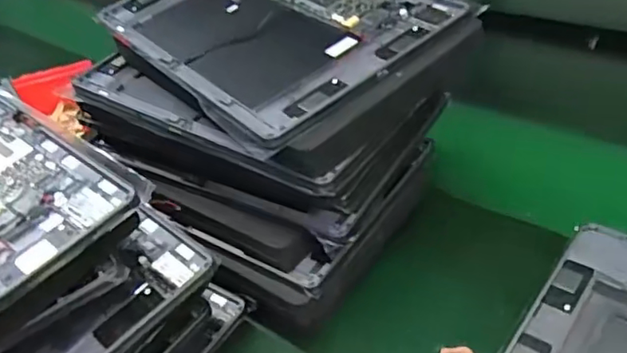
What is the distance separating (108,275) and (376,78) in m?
0.181

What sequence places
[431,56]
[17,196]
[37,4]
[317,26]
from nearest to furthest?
1. [17,196]
2. [431,56]
3. [317,26]
4. [37,4]

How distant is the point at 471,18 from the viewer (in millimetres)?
368

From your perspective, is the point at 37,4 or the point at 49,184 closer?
the point at 49,184

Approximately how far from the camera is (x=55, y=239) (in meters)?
0.283

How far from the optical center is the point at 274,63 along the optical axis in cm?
37.7

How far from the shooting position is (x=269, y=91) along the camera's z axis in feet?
1.158

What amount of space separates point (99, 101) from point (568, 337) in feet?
1.177

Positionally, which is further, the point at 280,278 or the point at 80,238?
the point at 280,278

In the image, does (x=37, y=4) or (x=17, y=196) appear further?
(x=37, y=4)

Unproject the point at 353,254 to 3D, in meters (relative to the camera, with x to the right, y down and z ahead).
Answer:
(0.027, 0.052, 0.393)

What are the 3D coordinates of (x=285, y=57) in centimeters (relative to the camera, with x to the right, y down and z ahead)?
(-1.8, -7.7, 38.1)

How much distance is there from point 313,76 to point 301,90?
0.015m

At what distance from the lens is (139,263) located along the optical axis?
340 mm

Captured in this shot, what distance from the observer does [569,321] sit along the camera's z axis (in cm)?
36.0

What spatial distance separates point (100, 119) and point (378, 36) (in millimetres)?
230

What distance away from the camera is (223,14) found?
0.446 metres

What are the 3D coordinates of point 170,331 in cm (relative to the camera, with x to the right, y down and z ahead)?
(-8.7, 9.4, 36.0)

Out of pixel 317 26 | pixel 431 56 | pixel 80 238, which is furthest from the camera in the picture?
pixel 317 26

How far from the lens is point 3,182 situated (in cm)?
31.9

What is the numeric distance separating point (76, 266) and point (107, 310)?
0.129 feet

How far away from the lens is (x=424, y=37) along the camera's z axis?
361mm

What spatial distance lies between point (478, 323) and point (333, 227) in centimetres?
12.0
